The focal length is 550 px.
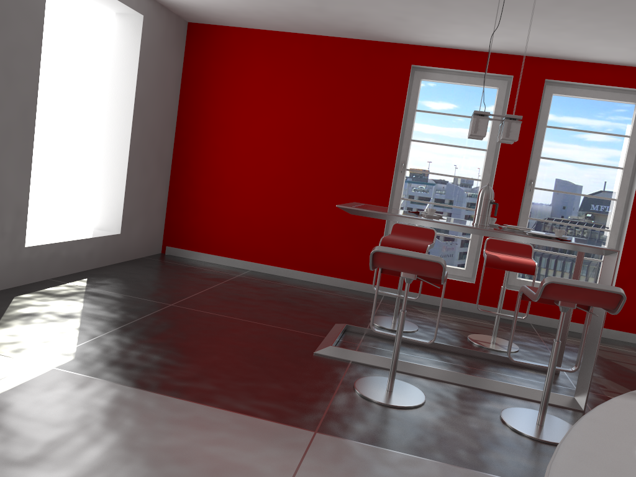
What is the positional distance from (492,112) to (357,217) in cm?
174

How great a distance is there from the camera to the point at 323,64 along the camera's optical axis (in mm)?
5795

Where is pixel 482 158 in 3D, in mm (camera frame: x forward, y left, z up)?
(5662, -1689, 820)

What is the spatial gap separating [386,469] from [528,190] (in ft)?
13.2

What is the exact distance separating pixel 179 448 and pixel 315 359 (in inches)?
55.6

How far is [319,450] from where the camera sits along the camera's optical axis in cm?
240

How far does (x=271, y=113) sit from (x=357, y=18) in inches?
57.5

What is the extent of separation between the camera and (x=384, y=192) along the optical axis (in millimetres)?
5778

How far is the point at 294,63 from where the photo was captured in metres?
5.86

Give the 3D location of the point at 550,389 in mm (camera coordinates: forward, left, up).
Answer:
(2980, -1258, -815)

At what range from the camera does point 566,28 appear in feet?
14.3

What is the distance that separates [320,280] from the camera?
5987mm

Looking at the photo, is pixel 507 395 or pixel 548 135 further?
pixel 548 135

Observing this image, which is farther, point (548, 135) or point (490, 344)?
point (548, 135)

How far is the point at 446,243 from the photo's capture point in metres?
5.81

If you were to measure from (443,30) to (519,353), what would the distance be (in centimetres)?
287

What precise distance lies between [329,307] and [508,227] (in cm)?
186

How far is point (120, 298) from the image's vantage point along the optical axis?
4279 mm

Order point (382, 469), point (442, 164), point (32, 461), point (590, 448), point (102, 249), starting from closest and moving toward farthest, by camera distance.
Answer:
point (590, 448), point (32, 461), point (382, 469), point (102, 249), point (442, 164)

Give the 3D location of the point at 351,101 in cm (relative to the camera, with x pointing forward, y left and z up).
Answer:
(577, -35, 143)

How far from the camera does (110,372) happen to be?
288 cm

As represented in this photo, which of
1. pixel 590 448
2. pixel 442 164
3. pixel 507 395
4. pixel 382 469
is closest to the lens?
pixel 590 448

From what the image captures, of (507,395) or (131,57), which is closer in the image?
(507,395)
